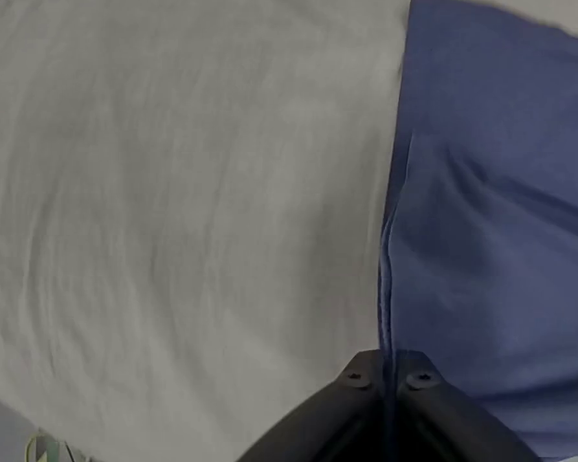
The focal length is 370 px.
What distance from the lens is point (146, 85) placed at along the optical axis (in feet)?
0.875

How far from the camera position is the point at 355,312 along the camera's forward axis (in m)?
0.186

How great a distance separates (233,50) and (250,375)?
0.737 feet

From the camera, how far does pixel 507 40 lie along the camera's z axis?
206 mm

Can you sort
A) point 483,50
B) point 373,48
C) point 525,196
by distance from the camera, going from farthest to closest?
point 373,48 > point 483,50 > point 525,196

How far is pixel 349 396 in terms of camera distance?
0.276 feet

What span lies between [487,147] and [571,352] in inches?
5.05

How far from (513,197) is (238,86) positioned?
19.6 cm

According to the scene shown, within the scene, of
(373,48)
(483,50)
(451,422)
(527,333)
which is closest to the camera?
(451,422)

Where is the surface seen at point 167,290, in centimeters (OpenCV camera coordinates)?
(-7.2, 3.5, 21.0)

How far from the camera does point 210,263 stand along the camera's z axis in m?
0.210

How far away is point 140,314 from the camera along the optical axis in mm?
208

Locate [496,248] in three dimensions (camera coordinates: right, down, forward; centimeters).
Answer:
(10.6, 1.1, 16.8)

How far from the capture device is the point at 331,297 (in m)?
0.191

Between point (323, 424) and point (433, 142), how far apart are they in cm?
17.3

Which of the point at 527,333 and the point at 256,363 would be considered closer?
the point at 527,333

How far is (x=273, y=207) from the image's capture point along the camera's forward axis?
213 mm

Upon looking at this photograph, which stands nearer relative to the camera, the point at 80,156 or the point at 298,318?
the point at 298,318

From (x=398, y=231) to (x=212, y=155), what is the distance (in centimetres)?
12.6

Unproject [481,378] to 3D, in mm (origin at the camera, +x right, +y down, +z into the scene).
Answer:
(89, 75, 153)

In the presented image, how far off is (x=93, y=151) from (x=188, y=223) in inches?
4.32

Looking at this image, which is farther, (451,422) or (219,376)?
(219,376)

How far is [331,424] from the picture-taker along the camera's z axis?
7.4cm
